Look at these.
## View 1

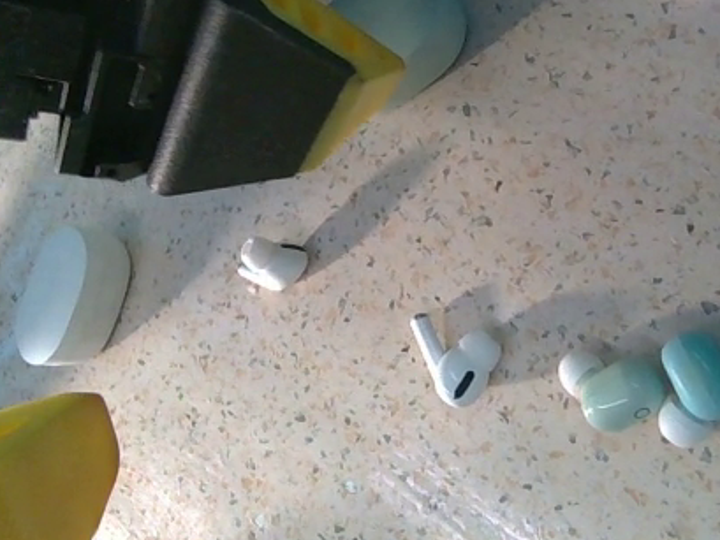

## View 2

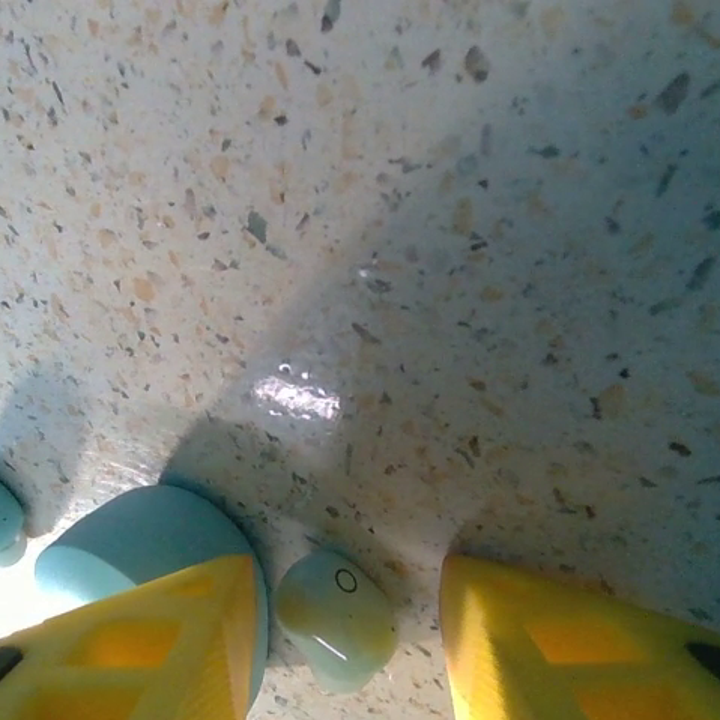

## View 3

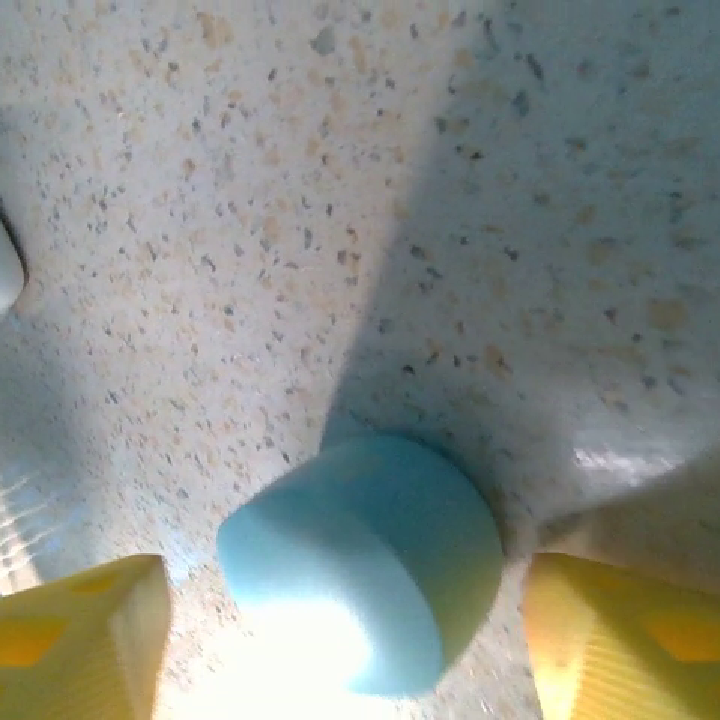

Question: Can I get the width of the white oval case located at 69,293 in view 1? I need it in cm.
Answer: 4.5

